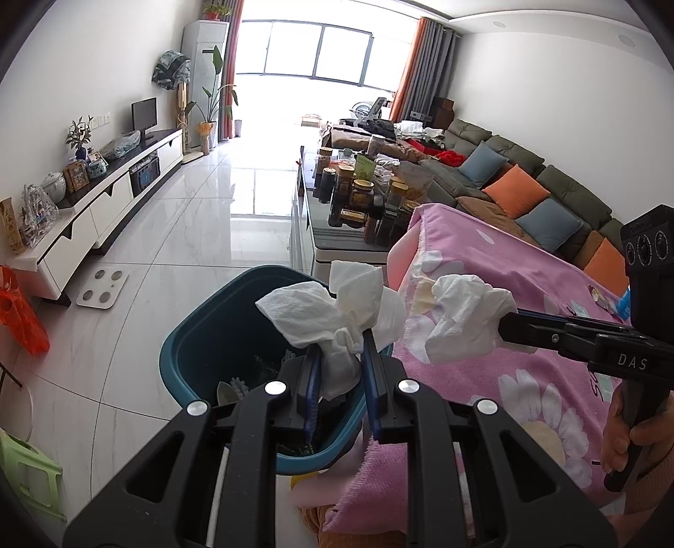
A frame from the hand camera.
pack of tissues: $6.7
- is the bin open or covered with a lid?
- open, no lid on
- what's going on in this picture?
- black grippers hold crumpled white tissues near a teal bin in a bright living room with a sofa, a cluttered table and a long white tv cabinet.
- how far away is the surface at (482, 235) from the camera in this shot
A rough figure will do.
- 38 cm.
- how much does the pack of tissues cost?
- $6.7
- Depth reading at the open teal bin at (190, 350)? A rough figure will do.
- 23 cm.
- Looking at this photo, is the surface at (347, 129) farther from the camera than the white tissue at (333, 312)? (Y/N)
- Y.
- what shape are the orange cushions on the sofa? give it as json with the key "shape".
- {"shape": "square"}
